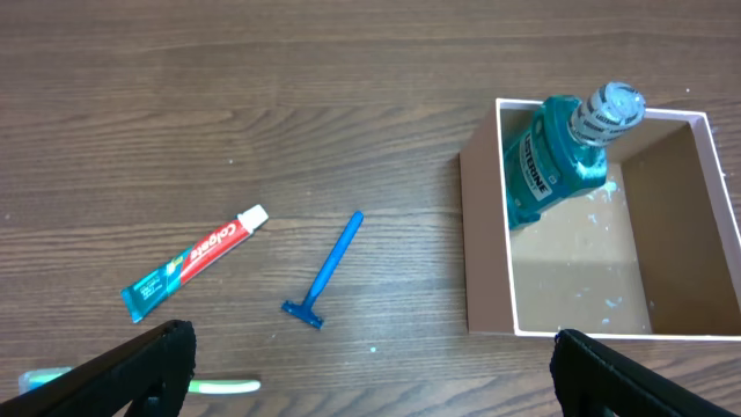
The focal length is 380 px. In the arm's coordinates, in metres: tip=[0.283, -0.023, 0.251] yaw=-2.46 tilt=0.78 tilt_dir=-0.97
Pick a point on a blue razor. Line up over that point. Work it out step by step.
Blue razor: at (302, 312)
Where the gripper would land: (346, 335)
Offset right in the image ≈ -0.040 m
Offset up in the image ≈ 0.019 m
Image right, in the arm's axes = (cos(yaw), sin(yaw)) = (cos(-2.46), sin(-2.46)) = (-0.777, -0.630)
Image up, in the arm's axes = (-sin(yaw), cos(yaw)) = (0.630, -0.777)
Move = offset right * image right + offset up * image up = -0.040 * (-0.777, -0.630) + 0.019 * (0.630, -0.777) = (0.043, 0.010) m
Target = tip + move = (0.283, -0.023) + (0.043, 0.010) = (0.326, -0.013) m
Distance to move = sqrt(0.043^2 + 0.010^2) = 0.044 m
Lined up before the move (within 0.02 m)? 0.044 >= 0.02, so no
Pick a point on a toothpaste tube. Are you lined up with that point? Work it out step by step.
Toothpaste tube: at (158, 285)
Where the gripper would land: (346, 335)
Offset right in the image ≈ -0.171 m
Offset up in the image ≈ 0.041 m
Image right, in the arm's axes = (cos(yaw), sin(yaw)) = (cos(-2.46), sin(-2.46)) = (-0.777, -0.630)
Image up, in the arm's axes = (-sin(yaw), cos(yaw)) = (0.630, -0.777)
Move = offset right * image right + offset up * image up = -0.171 * (-0.777, -0.630) + 0.041 * (0.630, -0.777) = (0.159, 0.076) m
Target = tip + move = (0.283, -0.023) + (0.159, 0.076) = (0.442, 0.053) m
Distance to move = sqrt(0.159^2 + 0.076^2) = 0.176 m
Lined up (within 0.02 m)? 0.176 >= 0.02, so no
